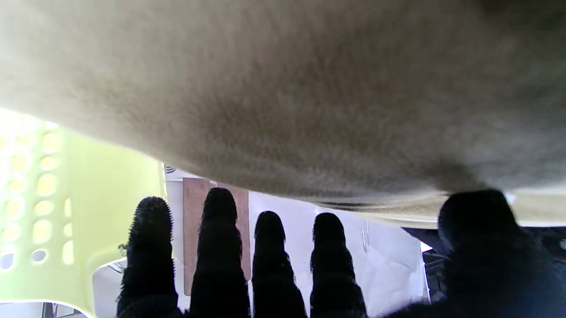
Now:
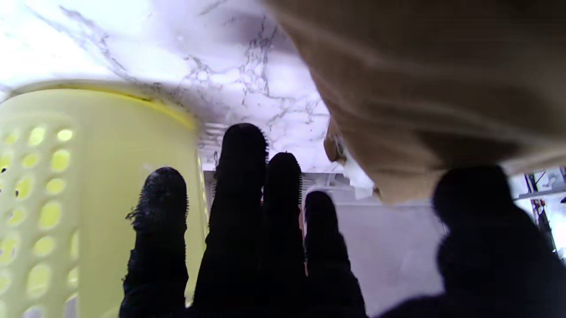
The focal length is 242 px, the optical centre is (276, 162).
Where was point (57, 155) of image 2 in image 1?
[47, 139]
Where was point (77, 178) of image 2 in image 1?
[65, 158]
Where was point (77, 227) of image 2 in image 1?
[68, 194]
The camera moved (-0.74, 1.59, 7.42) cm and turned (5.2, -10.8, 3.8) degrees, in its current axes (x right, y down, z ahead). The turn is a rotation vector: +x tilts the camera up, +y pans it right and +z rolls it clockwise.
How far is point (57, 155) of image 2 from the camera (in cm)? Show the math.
Same point in image 1: (47, 139)
Lens distortion: small
Without the rotation = (47, 139) rotated by (-5.2, 10.8, -3.8) degrees = (121, 174)
Parallax in x = 121 − 57 = 64 px
Pixels from centre = 121 − 276 = -155 px
Depth = (focal length × move right − pixels from centre × move ahead) ÷ parallax = (242 × (-0.74) − (-155) × 7.42) ÷ 64 = (-179.08 − (-1150.1)) ÷ 64 = 971.02 ÷ 64 = 15.2 cm
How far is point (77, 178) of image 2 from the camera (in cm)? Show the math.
Same point in image 1: (65, 158)
Lens distortion: small
Without the rotation = (65, 158) rotated by (-5.2, 10.8, -3.8) degrees = (135, 190)
Parallax in x = 135 − 77 = 58 px
Pixels from centre = 135 − 276 = -141 px
Depth = (focal length × move right − pixels from centre × move ahead) ÷ parallax = (242 × (-0.74) − (-141) × 7.42) ÷ 58 = (-179.08 − (-1046.22)) ÷ 58 = 867.14 ÷ 58 = 15.0 cm
